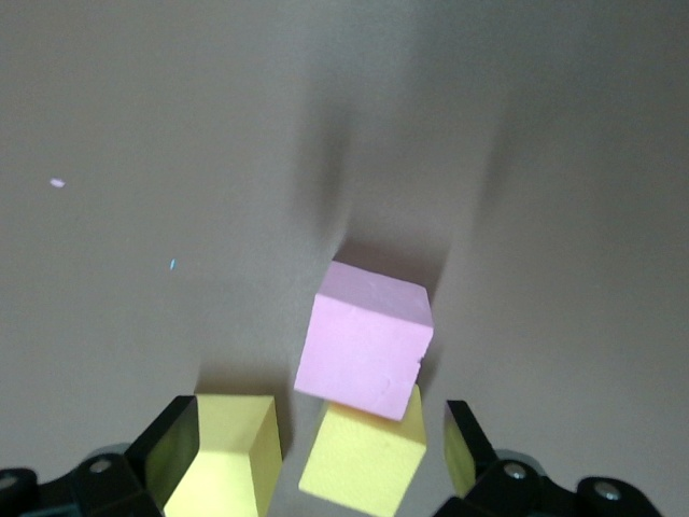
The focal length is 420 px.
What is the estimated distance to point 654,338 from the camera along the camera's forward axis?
0.264m

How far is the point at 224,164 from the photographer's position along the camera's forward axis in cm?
26.0

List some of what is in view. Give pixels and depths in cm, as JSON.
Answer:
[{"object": "pink cube", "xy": [366, 339], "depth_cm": 21.8}]

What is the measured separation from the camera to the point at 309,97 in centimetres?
24.4

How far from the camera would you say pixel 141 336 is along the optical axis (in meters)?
0.302

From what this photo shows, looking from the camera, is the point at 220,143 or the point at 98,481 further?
the point at 220,143

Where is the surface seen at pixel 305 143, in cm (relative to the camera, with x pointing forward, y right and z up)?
(25.2, -2.6, 7.2)

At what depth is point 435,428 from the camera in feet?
0.981

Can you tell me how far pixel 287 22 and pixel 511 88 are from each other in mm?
131

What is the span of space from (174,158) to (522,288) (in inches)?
9.23

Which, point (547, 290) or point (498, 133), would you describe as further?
point (547, 290)

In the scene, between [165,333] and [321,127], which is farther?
[165,333]

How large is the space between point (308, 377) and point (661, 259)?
222mm

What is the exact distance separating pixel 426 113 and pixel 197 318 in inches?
8.00

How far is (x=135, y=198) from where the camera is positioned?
272 mm

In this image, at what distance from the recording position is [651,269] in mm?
252

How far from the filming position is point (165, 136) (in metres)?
0.259

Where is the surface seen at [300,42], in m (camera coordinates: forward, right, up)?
(0.236, -0.027, 0.126)
